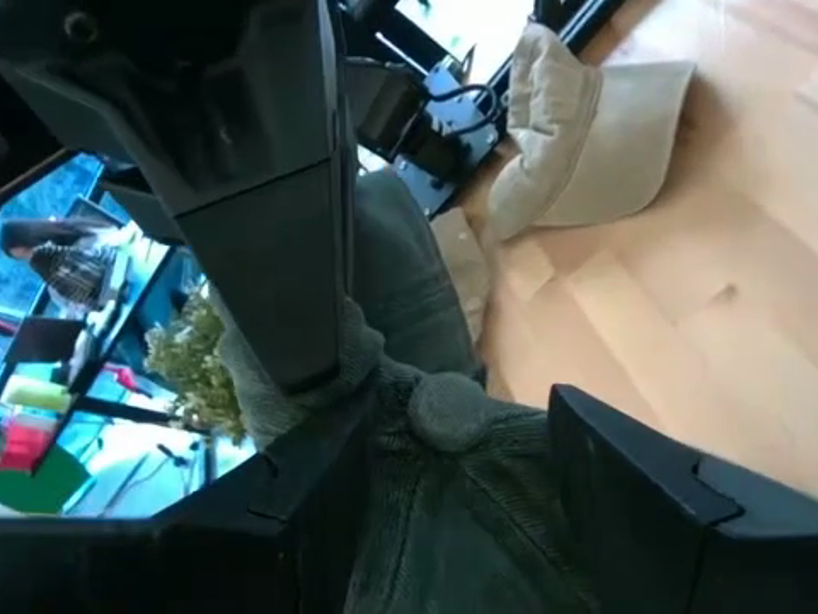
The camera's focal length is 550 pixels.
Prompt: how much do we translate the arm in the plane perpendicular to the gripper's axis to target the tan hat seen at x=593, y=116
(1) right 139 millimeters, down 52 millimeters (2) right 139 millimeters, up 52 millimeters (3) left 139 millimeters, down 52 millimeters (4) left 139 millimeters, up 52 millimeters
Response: 2

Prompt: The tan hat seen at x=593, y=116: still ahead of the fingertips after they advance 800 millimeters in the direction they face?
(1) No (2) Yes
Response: 1

